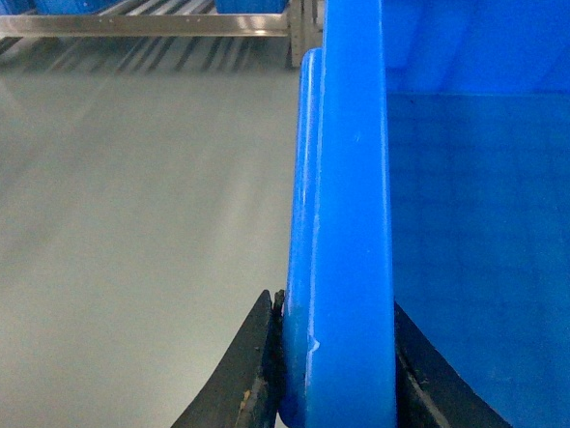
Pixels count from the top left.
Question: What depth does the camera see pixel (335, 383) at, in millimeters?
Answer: 66 mm

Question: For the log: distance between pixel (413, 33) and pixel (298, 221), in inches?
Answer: 7.8 in

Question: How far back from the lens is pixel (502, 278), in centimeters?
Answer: 23.0 cm

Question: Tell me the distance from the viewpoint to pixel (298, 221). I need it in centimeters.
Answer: 8.5 cm

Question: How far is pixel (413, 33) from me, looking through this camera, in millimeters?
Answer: 233 mm

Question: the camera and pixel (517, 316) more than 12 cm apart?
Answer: yes

